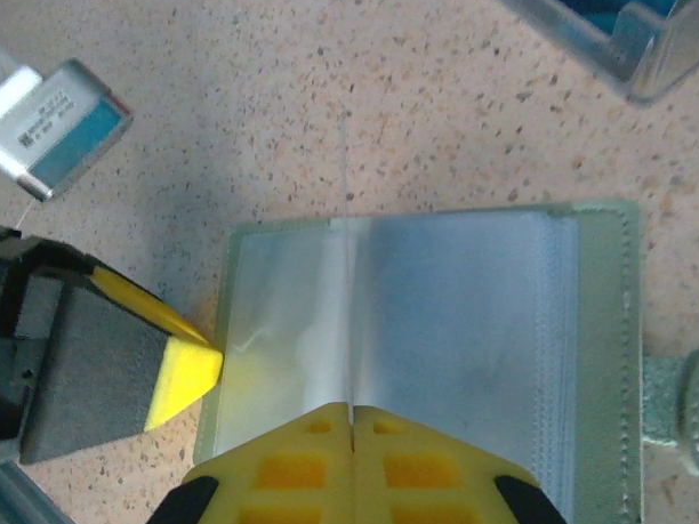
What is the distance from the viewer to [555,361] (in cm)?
12.8

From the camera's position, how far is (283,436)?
0.250 ft

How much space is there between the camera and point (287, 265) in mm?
188

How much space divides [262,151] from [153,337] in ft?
0.330

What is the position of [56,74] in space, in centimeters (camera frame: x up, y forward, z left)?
(5.8, 13.7, 9.1)

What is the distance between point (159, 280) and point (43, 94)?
116mm

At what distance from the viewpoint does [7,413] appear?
0.141m

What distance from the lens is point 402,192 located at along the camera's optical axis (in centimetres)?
16.5

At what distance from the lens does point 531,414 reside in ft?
0.422

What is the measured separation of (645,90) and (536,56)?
0.036 m

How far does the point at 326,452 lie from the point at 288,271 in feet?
0.398

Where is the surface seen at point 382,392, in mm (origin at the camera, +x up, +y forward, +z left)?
(-44, 152, -11)

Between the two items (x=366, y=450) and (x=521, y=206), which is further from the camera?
(x=521, y=206)

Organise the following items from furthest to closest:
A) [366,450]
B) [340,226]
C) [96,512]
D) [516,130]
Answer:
[96,512] > [340,226] > [516,130] > [366,450]

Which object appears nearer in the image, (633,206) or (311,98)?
(633,206)

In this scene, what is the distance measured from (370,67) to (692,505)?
0.175 m

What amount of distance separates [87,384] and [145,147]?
167 mm

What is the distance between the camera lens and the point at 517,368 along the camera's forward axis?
0.133 metres

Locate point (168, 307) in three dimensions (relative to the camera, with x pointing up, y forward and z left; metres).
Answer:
(-0.021, 0.205, 0.083)

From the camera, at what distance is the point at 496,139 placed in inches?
5.91

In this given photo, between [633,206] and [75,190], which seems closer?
[633,206]

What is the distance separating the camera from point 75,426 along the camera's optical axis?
0.469ft

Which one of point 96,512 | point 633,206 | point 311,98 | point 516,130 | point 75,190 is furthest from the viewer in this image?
point 75,190
